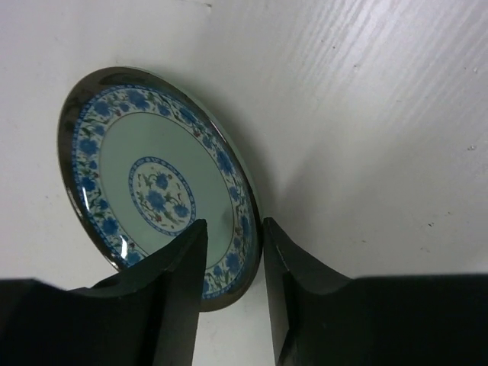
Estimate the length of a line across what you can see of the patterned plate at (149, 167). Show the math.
Actual size ≈ 14.7 cm
Opposite edges: (90, 74), (227, 304)
Apparent size = √((227 − 90)² + (304 − 74)²) = 268 px
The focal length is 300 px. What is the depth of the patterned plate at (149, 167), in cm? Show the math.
Distance from the camera = focal length × actual size / apparent size = 300 × 14.7 / 268 = 16.5 cm
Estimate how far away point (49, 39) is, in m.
0.19
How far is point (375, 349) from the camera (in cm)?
2.9
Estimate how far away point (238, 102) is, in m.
0.14
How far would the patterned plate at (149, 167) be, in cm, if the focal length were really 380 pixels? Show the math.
Distance from the camera = focal length × actual size / apparent size = 380 × 14.7 / 268 = 20.8 cm
